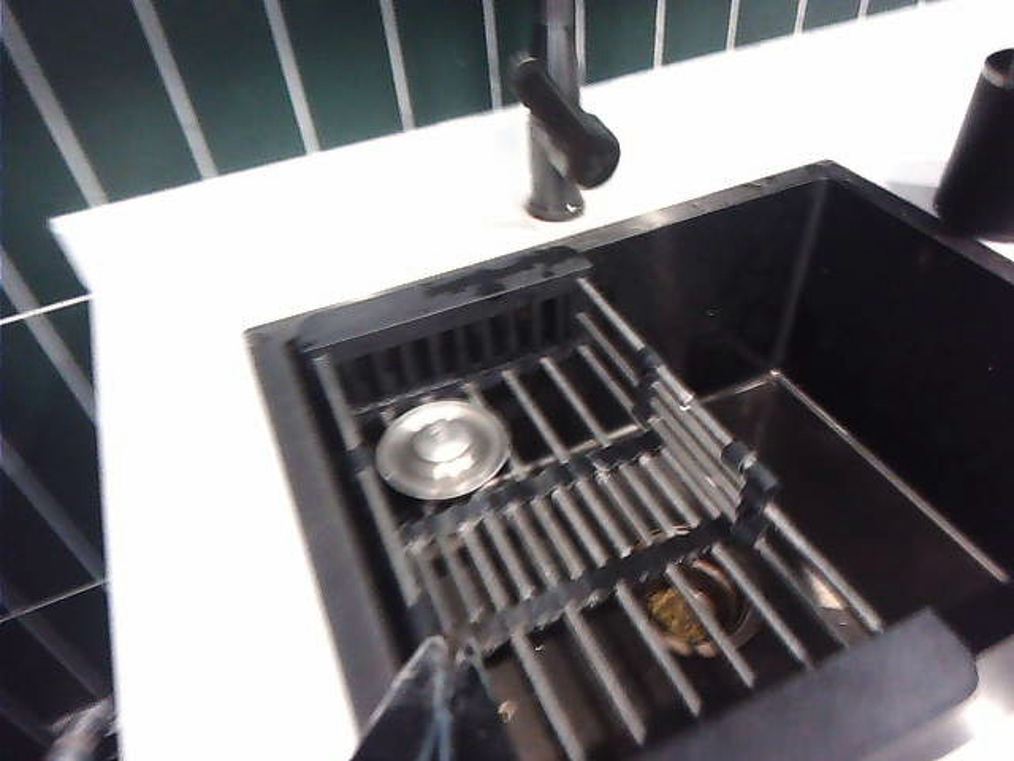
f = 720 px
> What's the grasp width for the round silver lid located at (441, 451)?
8.6 cm
